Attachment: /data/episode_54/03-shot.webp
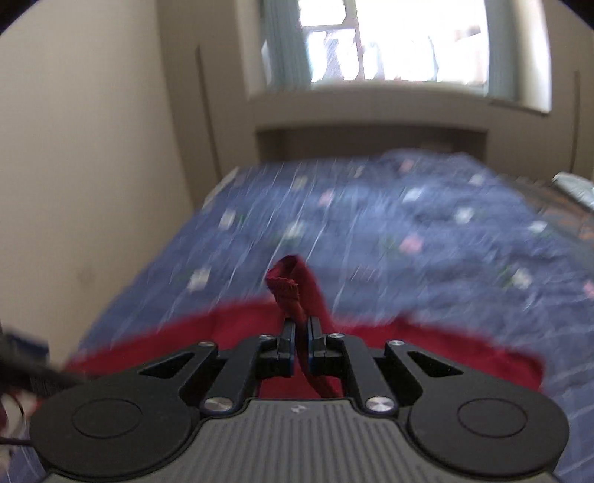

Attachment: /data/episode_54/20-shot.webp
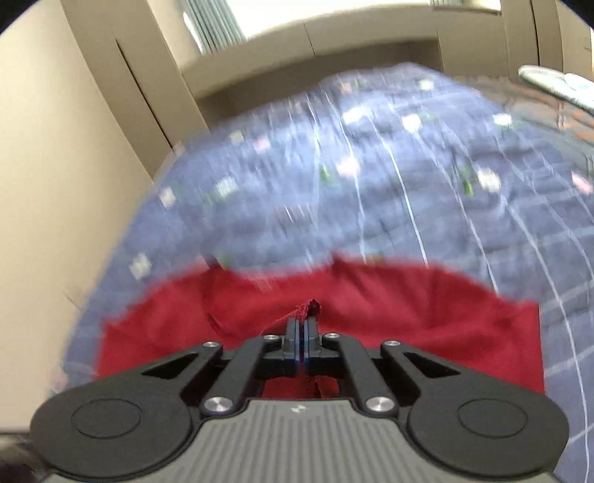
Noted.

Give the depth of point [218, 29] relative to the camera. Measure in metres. 1.3
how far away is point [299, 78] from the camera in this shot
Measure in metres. 1.4
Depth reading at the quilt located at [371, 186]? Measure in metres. 0.4
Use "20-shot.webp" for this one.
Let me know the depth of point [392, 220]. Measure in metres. 0.3
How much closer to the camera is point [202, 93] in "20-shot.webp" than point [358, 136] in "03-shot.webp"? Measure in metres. 0.3
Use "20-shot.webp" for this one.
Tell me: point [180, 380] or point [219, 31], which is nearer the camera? point [180, 380]
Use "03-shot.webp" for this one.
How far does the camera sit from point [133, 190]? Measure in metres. 1.3
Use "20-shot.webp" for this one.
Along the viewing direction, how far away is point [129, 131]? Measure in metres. 1.4
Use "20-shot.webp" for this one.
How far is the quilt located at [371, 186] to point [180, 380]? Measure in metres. 0.4
